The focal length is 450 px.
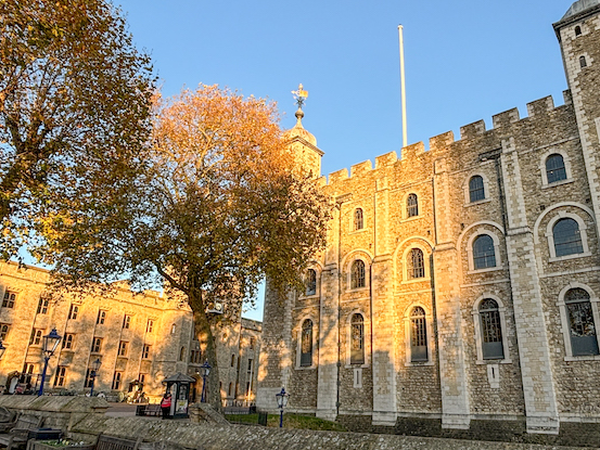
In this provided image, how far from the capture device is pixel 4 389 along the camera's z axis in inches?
1307

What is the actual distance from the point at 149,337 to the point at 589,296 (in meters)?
37.6

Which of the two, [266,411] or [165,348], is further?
[165,348]

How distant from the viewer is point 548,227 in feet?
61.2

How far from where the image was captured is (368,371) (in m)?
22.2

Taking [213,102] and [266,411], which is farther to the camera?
[266,411]

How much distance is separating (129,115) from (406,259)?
1457 cm

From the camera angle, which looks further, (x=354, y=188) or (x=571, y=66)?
(x=354, y=188)

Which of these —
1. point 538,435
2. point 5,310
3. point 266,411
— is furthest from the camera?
point 5,310

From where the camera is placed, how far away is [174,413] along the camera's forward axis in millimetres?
21685

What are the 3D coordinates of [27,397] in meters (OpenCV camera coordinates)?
(-8.21, 5.26, 13.96)

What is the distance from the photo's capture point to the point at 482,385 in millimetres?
18454

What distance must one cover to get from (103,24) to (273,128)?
8.04m

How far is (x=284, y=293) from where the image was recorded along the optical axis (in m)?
20.1

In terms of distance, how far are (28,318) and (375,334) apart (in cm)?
2906

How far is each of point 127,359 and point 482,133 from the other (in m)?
35.5

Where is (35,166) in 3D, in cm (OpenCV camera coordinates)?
(-837, -184, 1479)

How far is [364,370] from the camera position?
22.3 meters

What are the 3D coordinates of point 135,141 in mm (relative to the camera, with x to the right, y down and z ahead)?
(-5570, -2831, 15704)

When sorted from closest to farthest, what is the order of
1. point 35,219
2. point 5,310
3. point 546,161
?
point 35,219
point 546,161
point 5,310

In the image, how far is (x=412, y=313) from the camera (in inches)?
850

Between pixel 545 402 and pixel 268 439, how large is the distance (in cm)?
1500

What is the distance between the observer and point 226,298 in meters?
19.9
